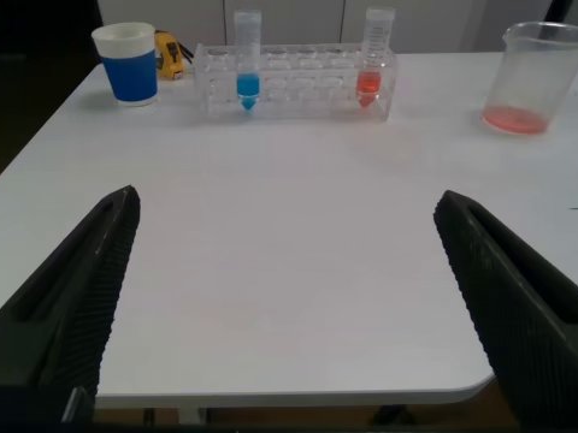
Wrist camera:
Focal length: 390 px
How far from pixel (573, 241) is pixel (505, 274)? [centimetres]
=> 31.3 centimetres
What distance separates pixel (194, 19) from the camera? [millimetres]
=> 1248 millimetres
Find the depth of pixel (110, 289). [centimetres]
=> 8.8 centimetres
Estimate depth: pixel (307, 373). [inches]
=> 9.3 inches
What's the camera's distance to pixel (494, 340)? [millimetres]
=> 93 millimetres
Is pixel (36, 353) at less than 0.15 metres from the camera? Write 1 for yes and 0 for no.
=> 1
